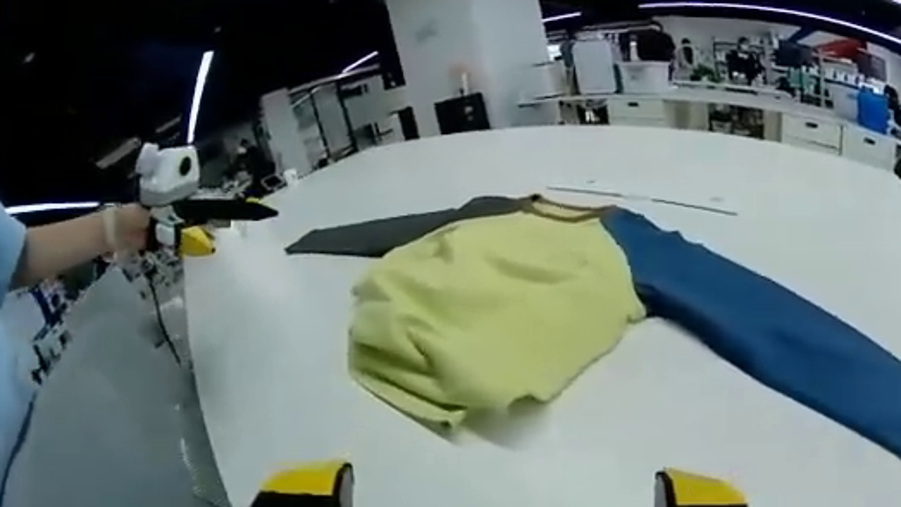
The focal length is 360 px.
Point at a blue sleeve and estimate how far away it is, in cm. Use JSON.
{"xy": [786, 342], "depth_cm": 19.9}
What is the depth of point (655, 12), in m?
4.245
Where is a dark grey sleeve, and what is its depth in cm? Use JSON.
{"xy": [369, 238], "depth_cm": 53.2}
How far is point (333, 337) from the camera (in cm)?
33.2
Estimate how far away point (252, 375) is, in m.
0.305
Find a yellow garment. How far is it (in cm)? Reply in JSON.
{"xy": [481, 316], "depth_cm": 28.1}
